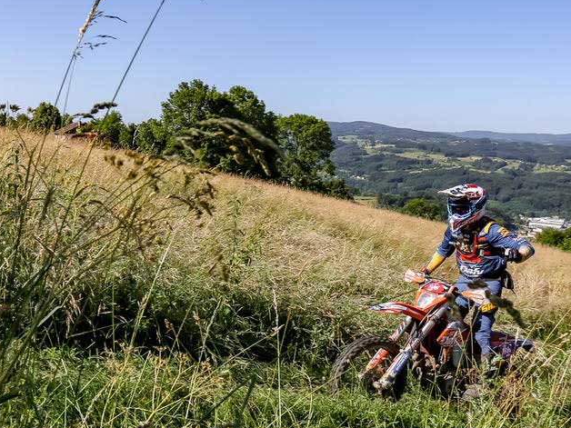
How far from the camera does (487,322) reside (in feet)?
15.2

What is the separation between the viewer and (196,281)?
5.12 meters

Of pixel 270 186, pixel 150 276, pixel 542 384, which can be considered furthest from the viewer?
pixel 270 186

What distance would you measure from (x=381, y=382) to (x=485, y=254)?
143cm

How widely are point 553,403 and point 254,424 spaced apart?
177cm

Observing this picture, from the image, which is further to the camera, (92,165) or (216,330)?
(92,165)

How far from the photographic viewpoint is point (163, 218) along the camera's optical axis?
2065 millimetres

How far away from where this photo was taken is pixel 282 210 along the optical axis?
10351mm

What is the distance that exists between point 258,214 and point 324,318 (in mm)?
3310

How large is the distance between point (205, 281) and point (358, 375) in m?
1.67

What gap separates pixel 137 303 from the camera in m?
4.54

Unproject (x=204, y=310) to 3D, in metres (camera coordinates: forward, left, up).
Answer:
(4.78, 0.69, -0.81)

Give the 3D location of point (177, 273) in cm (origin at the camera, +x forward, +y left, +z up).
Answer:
(510, 97, -53)

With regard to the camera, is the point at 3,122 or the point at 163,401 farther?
the point at 3,122

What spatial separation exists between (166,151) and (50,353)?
80.0 inches

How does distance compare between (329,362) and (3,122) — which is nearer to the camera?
(329,362)

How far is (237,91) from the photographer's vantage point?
37487mm

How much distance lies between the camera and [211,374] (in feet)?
10.2

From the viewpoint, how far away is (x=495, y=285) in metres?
4.59

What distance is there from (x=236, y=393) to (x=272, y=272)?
262cm

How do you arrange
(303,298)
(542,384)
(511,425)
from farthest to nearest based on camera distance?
(303,298) → (542,384) → (511,425)

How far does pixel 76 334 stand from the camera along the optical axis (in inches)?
153

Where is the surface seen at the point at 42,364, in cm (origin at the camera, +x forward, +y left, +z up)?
(248, 109, -67)
